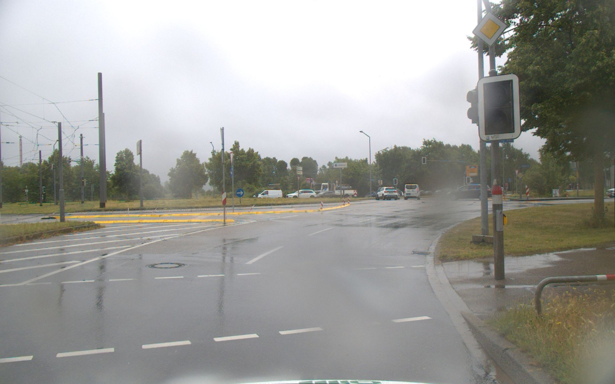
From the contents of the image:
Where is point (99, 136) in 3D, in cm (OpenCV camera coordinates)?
(-1408, -330, 3423)

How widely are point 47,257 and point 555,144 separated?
73.0 feet

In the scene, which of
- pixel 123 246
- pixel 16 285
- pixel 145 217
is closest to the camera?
pixel 16 285

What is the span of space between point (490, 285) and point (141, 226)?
1514cm

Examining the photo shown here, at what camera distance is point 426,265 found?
10281 mm

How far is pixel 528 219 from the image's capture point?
20.5 metres

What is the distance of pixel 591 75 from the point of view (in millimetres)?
14631

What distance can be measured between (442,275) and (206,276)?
13.5 ft

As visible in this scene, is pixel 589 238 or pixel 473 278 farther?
pixel 589 238

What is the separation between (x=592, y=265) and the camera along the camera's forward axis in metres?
9.36

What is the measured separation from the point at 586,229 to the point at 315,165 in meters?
30.5

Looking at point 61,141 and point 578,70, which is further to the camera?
point 61,141

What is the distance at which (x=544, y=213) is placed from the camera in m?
24.2

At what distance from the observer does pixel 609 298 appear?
537 cm

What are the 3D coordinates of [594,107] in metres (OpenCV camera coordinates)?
(9.16, -2.53, 16.83)

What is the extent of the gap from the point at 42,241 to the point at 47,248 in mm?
1877

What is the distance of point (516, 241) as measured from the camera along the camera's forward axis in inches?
526

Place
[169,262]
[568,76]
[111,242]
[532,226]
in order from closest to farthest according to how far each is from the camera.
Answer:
[169,262] → [111,242] → [568,76] → [532,226]

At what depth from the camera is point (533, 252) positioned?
11.6m

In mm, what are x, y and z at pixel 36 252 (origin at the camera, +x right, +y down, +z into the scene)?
(-6421, 1398, 12023)

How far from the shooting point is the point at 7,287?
7.84m

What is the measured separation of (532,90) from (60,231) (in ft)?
50.2

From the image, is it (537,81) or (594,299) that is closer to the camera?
(594,299)
